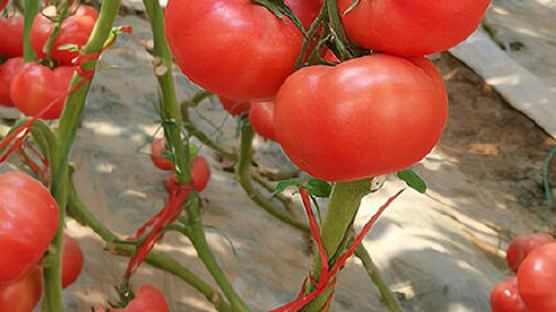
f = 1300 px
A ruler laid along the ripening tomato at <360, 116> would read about 3 in.
